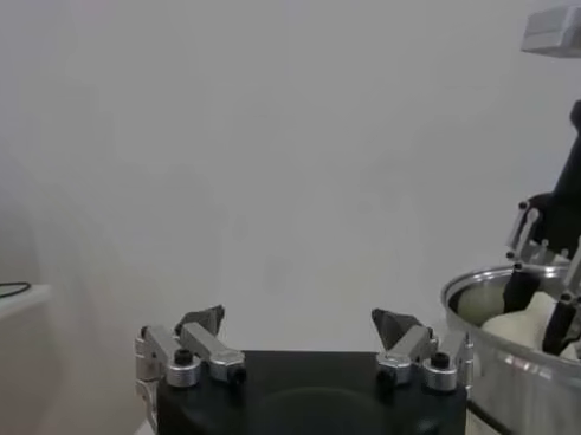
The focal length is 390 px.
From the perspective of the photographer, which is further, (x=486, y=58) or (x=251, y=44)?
(x=251, y=44)

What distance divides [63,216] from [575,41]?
2.648 ft

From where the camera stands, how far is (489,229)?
0.613 meters

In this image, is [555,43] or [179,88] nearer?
[555,43]

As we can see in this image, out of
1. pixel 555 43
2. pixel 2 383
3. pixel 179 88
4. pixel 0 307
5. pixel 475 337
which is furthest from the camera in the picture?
pixel 2 383

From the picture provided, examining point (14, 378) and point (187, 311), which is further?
point (14, 378)

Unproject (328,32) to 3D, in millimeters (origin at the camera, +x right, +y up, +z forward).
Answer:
(60, 292, 614)

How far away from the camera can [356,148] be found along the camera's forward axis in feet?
2.079

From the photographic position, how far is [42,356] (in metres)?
0.803

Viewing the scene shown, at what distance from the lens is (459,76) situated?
0.592 metres

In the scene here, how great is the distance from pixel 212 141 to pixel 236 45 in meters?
0.163

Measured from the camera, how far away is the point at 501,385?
0.279 meters

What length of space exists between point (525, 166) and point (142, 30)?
66.7 cm

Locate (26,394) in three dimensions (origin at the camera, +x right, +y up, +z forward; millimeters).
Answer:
(-571, -382, 825)

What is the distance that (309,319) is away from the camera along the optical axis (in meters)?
0.686

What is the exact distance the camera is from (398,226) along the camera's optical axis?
0.639 m

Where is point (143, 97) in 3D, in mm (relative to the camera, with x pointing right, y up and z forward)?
(-261, 213, 686)

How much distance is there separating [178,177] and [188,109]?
0.121 meters

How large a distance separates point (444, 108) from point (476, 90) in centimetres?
5.2

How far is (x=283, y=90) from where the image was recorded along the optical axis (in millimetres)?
641

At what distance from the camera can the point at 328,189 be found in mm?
651

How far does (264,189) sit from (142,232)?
0.815ft

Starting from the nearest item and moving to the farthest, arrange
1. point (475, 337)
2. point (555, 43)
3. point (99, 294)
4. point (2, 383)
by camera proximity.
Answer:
1. point (555, 43)
2. point (475, 337)
3. point (99, 294)
4. point (2, 383)
